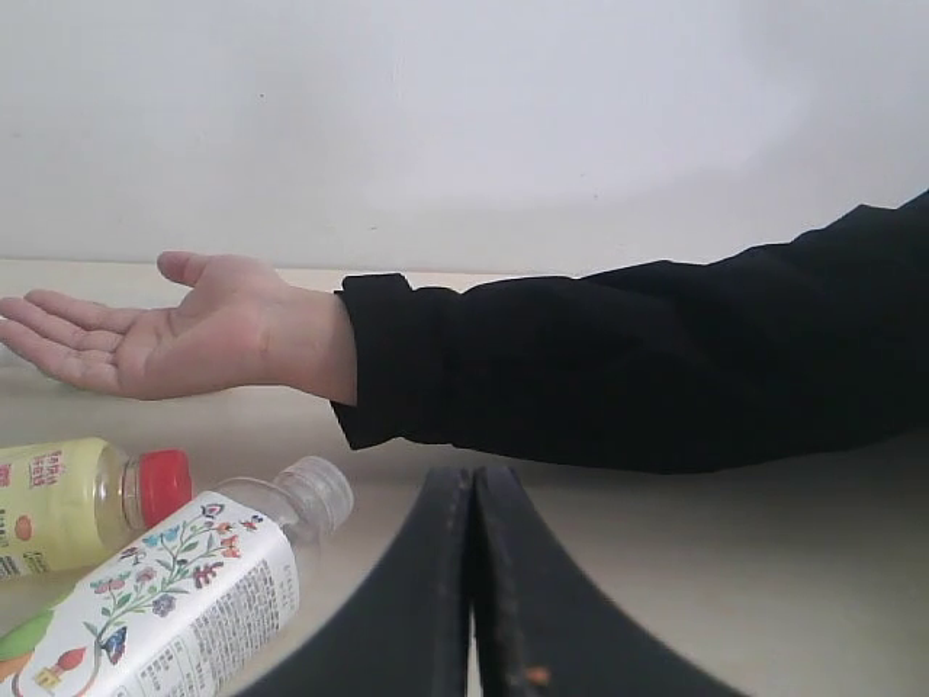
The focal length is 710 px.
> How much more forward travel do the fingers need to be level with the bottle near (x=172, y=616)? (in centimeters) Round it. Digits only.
10
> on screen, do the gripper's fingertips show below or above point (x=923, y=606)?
above
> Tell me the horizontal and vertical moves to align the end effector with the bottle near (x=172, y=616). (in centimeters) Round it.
10 to the left; 11 down
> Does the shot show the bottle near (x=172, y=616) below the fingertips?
yes
